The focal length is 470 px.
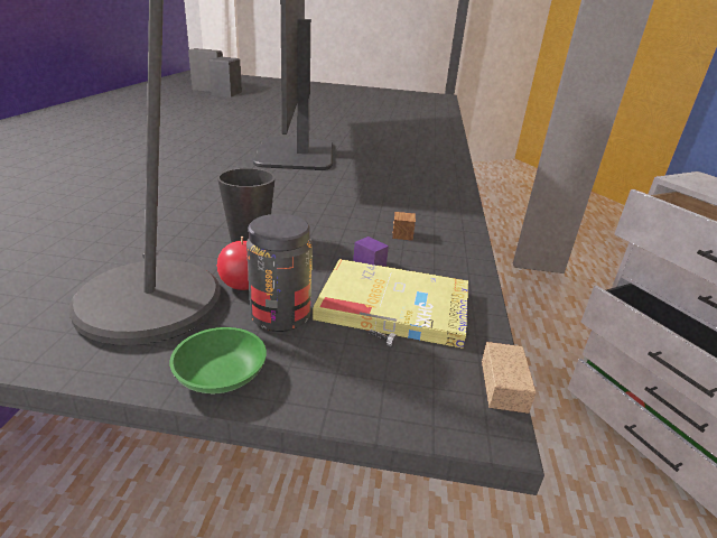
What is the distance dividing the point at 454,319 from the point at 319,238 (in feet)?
0.917

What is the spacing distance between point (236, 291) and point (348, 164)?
0.562 meters

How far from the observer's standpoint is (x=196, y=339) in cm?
47.1

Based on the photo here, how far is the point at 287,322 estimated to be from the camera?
0.509 meters

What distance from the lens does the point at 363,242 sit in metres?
0.649

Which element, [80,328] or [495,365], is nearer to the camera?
[495,365]

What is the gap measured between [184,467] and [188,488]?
0.213ft

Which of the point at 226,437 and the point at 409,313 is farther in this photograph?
the point at 409,313

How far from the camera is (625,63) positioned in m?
1.846

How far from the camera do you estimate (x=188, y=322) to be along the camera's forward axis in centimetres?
50.1

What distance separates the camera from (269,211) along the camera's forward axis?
0.674 m

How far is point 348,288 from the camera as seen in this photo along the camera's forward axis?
22.55 inches

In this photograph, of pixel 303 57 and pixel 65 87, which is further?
pixel 65 87

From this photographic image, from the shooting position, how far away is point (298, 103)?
1.019 m

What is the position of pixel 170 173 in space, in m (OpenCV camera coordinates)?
(-0.371, -0.189, 0.935)

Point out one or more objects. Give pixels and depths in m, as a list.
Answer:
- jar (279, 271): 0.476 m
- block (371, 252): 0.633 m
- monitor (285, 146): 1.117 m

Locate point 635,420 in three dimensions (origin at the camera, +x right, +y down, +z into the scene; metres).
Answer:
(0.804, 0.440, 1.370)

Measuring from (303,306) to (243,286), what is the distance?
9.6cm
